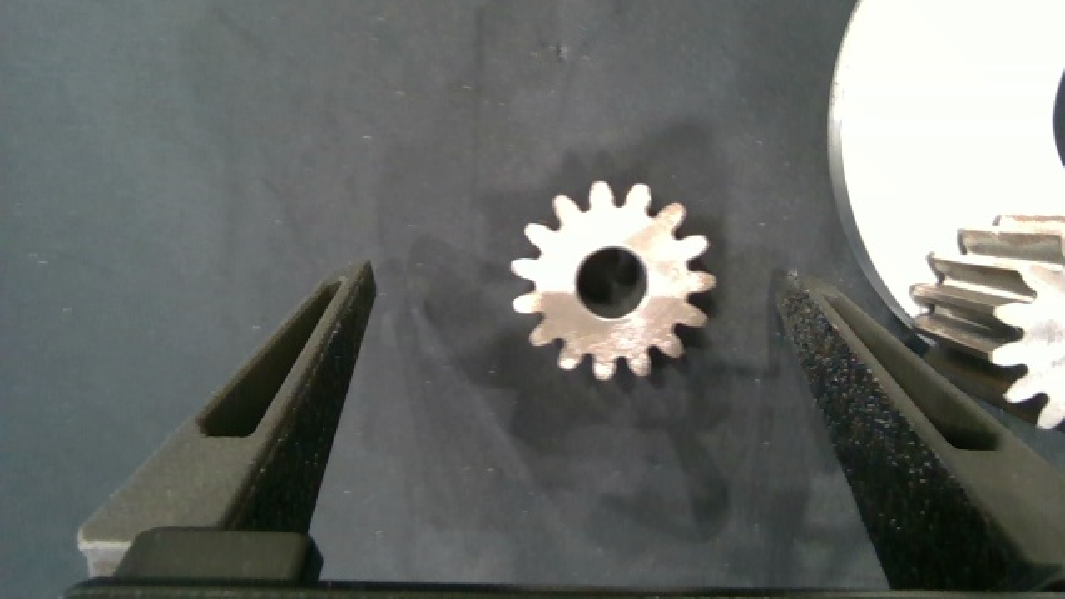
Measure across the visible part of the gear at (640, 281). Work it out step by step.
Actual size ≈ 3.8 cm
Edges: (530, 281), (714, 281)
Size in pixels = 714 − 530 = 184 px
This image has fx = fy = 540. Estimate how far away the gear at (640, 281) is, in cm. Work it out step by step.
Distance from the camera = focal length × actual size ÷ size in pixels = 540 × 3.8 ÷ 184 = 11.2 cm
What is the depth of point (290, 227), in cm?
14.1
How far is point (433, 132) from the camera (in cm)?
13.4
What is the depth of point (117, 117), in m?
0.140
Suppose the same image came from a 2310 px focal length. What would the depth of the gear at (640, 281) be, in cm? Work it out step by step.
Distance from the camera = focal length × actual size ÷ size in pixels = 2310 × 3.8 ÷ 184 = 47.7 cm
